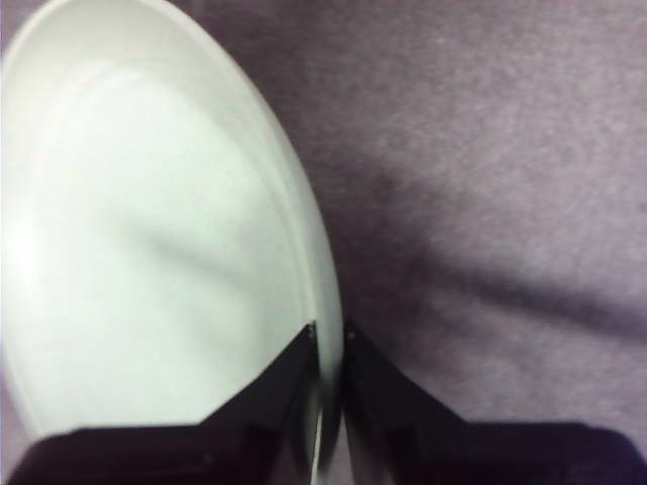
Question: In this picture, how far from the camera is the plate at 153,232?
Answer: about 17.8 centimetres

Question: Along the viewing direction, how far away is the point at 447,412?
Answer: about 8.3 centimetres

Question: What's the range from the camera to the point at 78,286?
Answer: about 20.2 centimetres

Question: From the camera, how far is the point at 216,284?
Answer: about 16.8 centimetres

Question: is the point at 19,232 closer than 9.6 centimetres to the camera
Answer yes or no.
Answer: no

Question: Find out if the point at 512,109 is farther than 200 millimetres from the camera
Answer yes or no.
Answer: no

